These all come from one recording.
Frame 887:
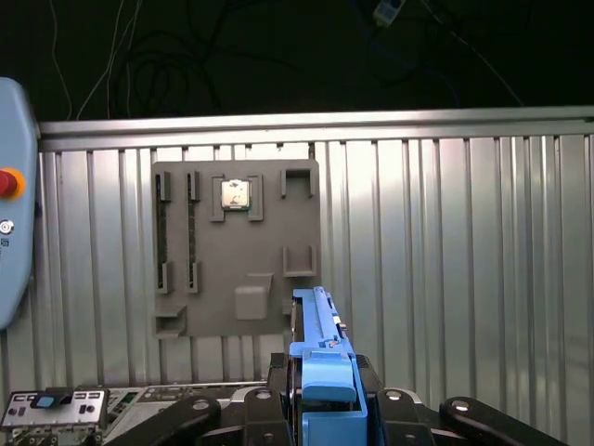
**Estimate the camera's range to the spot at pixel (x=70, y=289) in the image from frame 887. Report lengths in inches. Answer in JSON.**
{"result_in": 18.0}

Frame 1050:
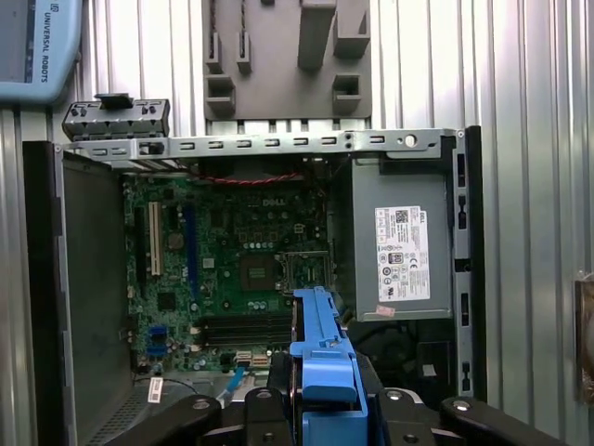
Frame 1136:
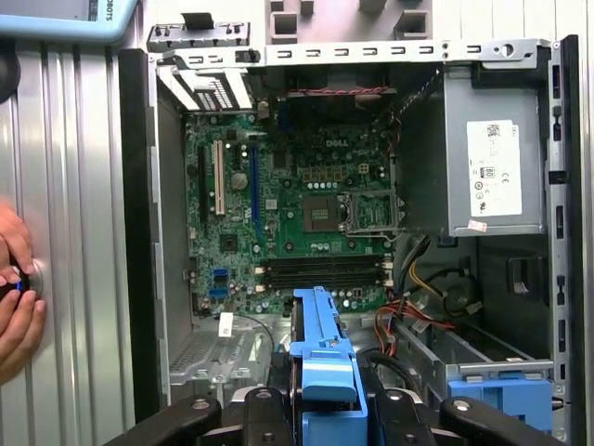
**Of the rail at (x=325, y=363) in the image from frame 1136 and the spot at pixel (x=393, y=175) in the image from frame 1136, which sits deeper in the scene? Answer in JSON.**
{"result": "spot at pixel (x=393, y=175) in the image from frame 1136"}

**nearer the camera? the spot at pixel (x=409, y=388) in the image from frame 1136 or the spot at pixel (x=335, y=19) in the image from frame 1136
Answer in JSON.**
{"result": "spot at pixel (x=409, y=388) in the image from frame 1136"}

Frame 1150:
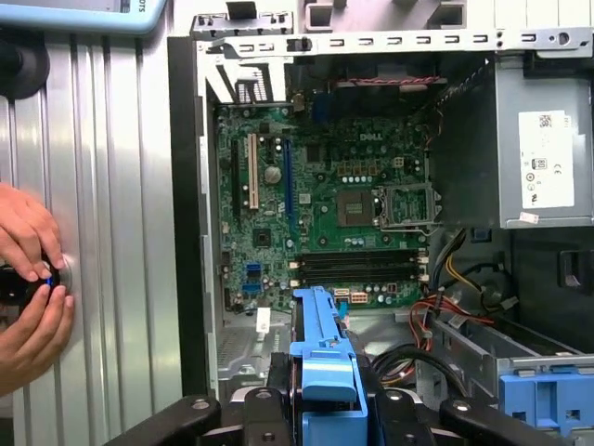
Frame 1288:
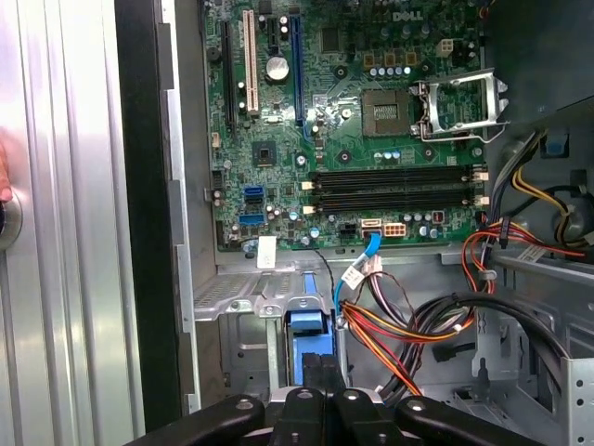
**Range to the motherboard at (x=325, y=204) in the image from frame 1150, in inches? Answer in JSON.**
{"result_in": 17.2}

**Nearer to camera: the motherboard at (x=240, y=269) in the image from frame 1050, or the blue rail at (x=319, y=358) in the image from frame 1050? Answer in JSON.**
{"result": "blue rail"}

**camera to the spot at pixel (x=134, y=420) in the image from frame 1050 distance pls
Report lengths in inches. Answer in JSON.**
{"result_in": 14.6}

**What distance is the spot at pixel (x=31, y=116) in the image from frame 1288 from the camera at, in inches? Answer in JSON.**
{"result_in": 13.8}

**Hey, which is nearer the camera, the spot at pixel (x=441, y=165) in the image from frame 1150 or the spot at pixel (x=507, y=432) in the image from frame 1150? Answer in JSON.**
{"result": "spot at pixel (x=507, y=432) in the image from frame 1150"}

